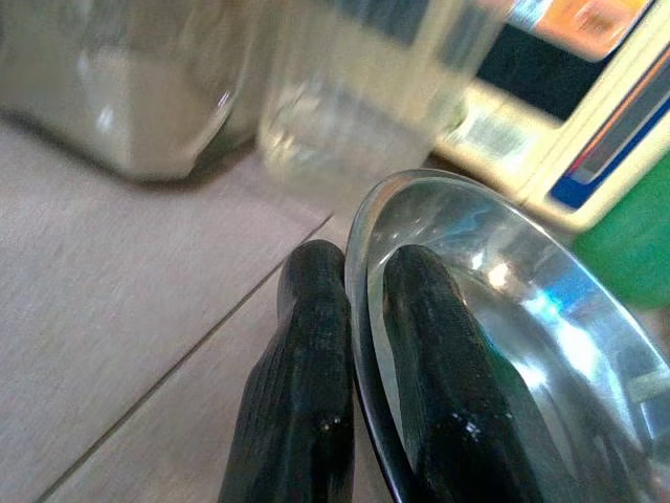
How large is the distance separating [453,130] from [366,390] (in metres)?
0.20

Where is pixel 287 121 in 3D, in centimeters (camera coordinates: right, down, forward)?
(-2.4, -6.1, 19.8)

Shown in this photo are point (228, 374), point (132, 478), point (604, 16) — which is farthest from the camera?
point (604, 16)

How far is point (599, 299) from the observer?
184 millimetres

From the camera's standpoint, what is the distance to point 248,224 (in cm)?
18.7

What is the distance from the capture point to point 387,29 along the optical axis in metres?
0.17

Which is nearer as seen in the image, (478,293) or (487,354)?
(487,354)

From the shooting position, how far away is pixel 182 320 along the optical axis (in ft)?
0.47

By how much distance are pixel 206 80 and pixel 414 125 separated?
0.10m

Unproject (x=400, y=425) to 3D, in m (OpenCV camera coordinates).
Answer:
(0.010, 0.029, 0.070)

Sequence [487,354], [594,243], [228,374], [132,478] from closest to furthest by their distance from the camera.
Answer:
[487,354] → [132,478] → [228,374] → [594,243]

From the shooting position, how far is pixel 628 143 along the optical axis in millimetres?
200

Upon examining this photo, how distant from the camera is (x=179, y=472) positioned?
0.11 m

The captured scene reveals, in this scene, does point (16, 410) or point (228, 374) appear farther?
point (228, 374)

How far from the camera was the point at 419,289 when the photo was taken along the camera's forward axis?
0.255 feet

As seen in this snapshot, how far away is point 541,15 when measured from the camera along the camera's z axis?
187mm

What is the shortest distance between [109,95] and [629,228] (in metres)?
0.25

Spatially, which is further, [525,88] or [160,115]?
[525,88]

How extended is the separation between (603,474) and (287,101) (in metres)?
0.20

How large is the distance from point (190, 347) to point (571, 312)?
161 mm

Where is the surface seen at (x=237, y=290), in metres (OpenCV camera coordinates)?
(-0.039, 0.015, 0.160)

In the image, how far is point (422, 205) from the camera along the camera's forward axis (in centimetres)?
15.5

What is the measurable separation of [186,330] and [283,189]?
94 mm
